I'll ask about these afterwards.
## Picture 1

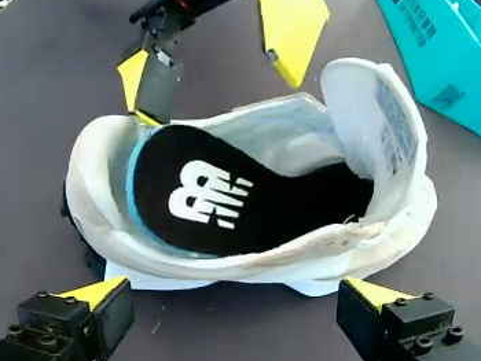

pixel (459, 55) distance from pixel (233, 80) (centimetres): 30.8
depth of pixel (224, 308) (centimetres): 19.8
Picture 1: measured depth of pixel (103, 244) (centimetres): 11.3
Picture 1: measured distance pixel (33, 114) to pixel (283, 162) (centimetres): 23.4
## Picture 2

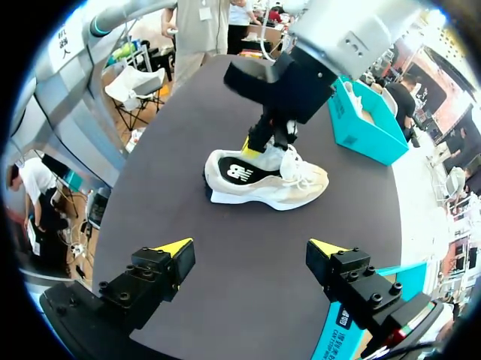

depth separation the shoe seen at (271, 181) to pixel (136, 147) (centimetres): 11.0
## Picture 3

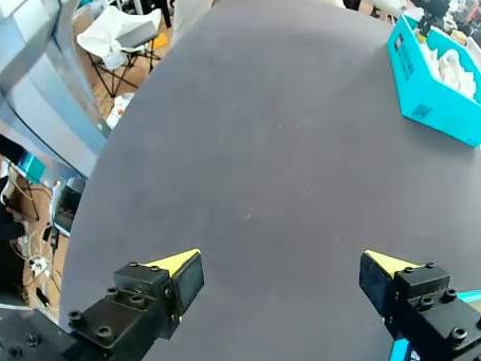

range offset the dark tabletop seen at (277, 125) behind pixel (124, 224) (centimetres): 5.5
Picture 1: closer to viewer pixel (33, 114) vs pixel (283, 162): pixel (283, 162)
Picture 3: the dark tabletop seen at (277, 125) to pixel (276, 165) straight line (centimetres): 8.7
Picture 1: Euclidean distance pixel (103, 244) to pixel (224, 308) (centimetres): 11.8
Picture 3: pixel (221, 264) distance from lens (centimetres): 32.8
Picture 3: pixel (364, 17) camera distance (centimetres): 61.4
